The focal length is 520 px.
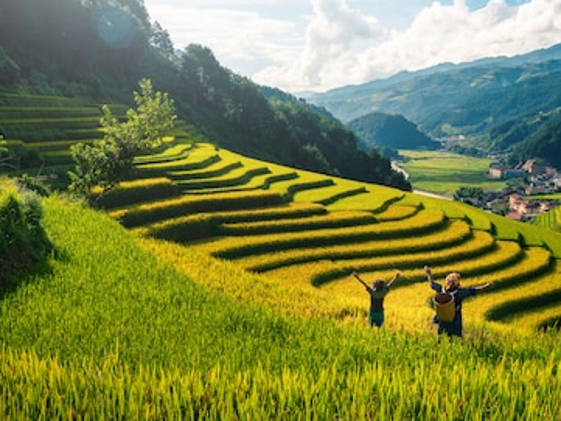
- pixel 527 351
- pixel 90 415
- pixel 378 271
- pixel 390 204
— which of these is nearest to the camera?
pixel 90 415

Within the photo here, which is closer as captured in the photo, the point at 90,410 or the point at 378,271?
the point at 90,410

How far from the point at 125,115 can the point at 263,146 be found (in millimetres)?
28450

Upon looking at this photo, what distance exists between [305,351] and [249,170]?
94.3 ft

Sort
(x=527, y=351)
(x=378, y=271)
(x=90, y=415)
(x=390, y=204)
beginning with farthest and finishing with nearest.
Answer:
(x=390, y=204) > (x=378, y=271) > (x=527, y=351) > (x=90, y=415)

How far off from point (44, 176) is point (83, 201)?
6405mm

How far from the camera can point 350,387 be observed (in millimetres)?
3979

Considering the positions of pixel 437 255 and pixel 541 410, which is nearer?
pixel 541 410

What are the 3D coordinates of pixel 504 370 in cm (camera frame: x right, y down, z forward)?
(203, 146, 469)

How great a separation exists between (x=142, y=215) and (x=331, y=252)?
9.42 metres

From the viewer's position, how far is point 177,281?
45.8 feet

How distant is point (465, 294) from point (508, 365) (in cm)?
318

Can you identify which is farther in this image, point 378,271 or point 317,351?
point 378,271

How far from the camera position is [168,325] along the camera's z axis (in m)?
9.85

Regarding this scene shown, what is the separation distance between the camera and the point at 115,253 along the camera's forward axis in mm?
15603

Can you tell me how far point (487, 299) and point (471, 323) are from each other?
705 centimetres

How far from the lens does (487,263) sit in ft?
84.8

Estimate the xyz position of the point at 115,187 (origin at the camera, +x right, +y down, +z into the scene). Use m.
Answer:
(-8.70, -1.23, 27.15)

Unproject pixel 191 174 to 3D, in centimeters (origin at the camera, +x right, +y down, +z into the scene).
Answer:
(-554, -223, 3214)

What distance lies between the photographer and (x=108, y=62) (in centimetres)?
6748

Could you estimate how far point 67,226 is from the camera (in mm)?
18227

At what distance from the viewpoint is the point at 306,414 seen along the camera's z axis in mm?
3237

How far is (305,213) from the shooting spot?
29585 mm
